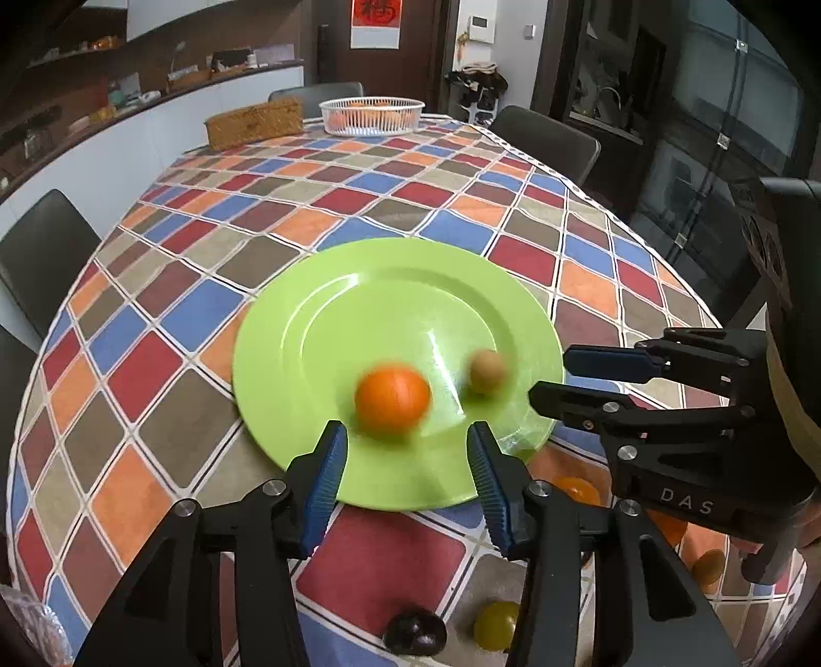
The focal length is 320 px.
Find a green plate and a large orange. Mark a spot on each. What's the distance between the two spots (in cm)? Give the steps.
Green plate: pixel (363, 304), depth ≈ 23.4 cm
Large orange: pixel (391, 399), depth ≈ 15.4 cm
Difference across the image ≈ 6.3 cm
Depth difference = 23.4 − 15.4 = 8.0 cm
Straight-line distance = √(difference across the image² + depth difference²) = √(6.3² + 8.0²) = 10.2 cm
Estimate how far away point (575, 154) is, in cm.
49.0
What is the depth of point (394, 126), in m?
0.61
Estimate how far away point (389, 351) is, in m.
0.21
